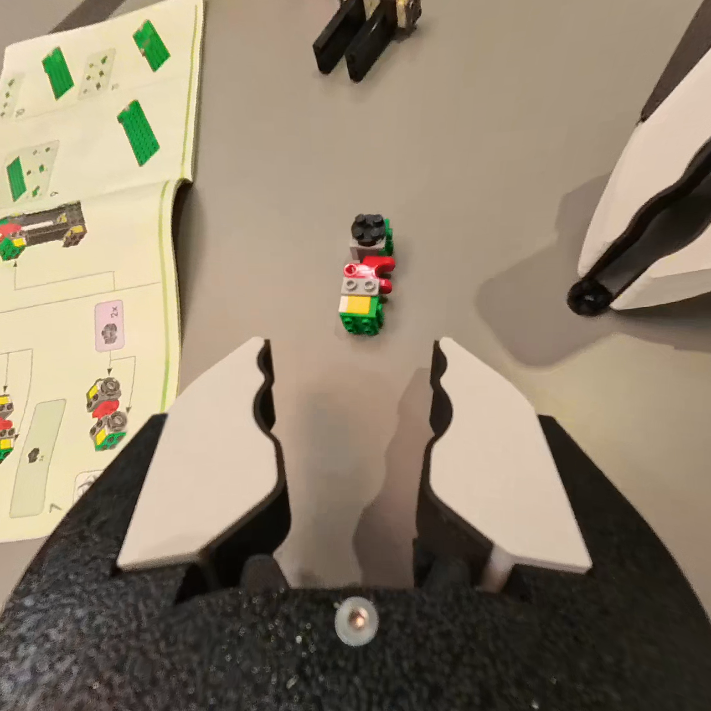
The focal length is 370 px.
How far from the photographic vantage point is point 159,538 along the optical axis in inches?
2.44

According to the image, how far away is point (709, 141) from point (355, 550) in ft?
0.60

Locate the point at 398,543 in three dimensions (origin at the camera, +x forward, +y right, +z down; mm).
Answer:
(136, 16, 71)

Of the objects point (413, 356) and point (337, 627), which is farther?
point (413, 356)

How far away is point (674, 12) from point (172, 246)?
307mm

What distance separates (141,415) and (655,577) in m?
0.19

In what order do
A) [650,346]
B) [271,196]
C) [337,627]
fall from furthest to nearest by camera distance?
[271,196] > [650,346] > [337,627]

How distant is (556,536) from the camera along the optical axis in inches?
2.52

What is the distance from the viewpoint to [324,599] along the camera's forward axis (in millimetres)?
51

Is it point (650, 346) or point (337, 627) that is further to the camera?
point (650, 346)

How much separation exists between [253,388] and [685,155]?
16.0 centimetres

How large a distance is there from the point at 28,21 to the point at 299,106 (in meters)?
0.32

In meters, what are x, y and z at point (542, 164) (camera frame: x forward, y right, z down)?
(0.191, 0.094, -0.096)

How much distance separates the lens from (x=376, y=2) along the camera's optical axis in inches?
9.36

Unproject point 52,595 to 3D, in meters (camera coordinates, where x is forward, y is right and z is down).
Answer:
(0.054, -0.046, 0.036)

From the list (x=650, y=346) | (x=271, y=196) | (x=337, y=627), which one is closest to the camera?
(x=337, y=627)

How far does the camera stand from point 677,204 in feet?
0.56

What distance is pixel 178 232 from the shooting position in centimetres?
21.4

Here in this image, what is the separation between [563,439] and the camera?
85 mm

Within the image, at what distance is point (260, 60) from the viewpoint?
26.2 centimetres

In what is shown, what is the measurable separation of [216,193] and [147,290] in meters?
0.07

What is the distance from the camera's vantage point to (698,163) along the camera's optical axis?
12.4cm
